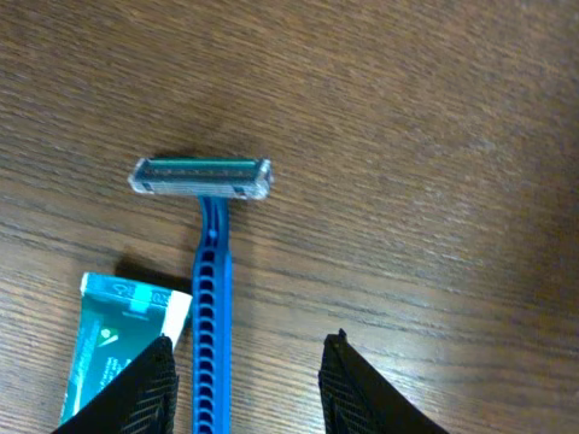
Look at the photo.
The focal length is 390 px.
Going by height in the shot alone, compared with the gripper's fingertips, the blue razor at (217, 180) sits higher.
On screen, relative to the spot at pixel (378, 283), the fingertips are lower.
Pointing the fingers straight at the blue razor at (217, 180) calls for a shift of 0.9 cm left and 3.4 cm up.
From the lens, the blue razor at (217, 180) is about 10.9 cm away.
